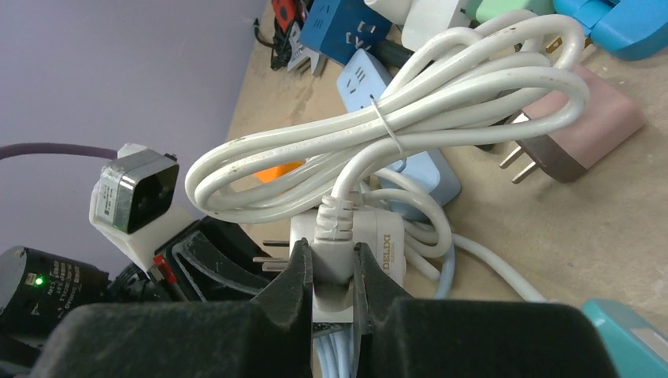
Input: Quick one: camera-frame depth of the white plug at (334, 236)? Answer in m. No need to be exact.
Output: about 0.12m
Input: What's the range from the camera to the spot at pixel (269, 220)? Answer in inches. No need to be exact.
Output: about 6in
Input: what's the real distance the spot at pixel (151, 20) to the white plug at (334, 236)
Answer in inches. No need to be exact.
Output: about 26in
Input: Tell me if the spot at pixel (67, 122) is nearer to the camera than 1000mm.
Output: yes
